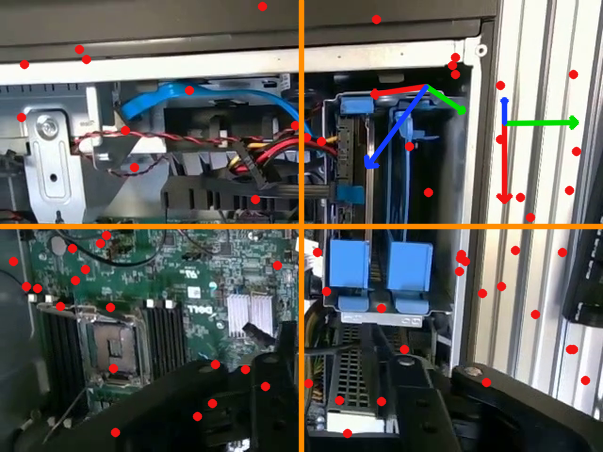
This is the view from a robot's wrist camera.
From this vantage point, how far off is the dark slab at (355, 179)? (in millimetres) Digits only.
198

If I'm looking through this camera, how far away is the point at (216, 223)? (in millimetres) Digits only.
359

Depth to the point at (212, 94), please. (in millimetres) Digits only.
200

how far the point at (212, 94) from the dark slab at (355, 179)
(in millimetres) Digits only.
90

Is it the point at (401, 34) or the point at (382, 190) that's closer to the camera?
point at (401, 34)

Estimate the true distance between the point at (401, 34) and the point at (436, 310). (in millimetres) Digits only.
137

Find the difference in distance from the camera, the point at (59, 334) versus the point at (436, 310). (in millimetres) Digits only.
210

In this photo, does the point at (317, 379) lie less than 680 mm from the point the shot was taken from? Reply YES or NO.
YES.

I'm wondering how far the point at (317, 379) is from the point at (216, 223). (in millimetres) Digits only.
170

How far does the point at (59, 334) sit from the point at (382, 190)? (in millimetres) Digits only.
391

